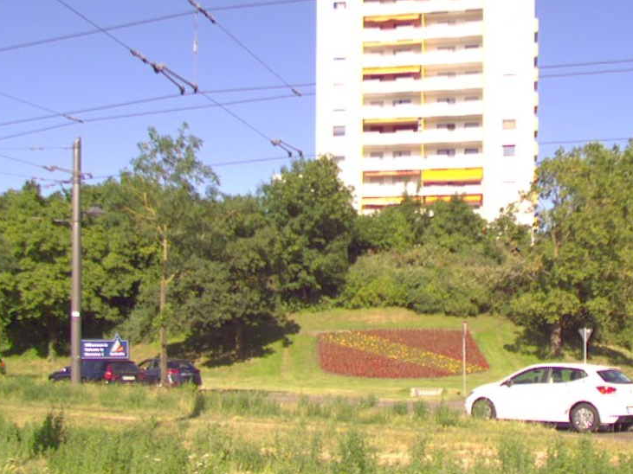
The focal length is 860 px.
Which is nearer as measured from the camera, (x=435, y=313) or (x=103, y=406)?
(x=103, y=406)

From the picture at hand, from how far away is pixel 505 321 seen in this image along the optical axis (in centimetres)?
5287

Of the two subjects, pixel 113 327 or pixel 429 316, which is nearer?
pixel 429 316

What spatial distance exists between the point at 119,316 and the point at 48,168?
3877 centimetres

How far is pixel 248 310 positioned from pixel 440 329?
13.0 m

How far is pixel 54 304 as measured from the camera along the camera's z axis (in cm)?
5216

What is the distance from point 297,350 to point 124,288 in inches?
533

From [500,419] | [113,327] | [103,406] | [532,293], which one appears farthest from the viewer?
[113,327]

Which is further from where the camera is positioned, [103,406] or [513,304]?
[513,304]

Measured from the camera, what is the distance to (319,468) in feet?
31.3

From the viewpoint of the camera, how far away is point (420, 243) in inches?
2453

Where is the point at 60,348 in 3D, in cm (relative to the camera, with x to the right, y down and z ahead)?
(-1686, 720, 5767)

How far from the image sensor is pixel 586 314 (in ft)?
153

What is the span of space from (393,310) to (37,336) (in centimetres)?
2570

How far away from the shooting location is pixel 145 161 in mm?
25497

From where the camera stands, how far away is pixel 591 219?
43876mm

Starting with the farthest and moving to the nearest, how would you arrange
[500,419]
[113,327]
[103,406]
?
1. [113,327]
2. [103,406]
3. [500,419]

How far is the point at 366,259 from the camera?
5815 centimetres

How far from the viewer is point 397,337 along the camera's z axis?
162 feet

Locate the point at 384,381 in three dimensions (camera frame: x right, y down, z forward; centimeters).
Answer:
(333, 687, 4139)

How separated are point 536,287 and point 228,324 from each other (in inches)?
761

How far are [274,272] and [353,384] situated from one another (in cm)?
904

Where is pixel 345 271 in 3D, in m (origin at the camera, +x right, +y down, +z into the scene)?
(2.02, 2.31, 59.29)
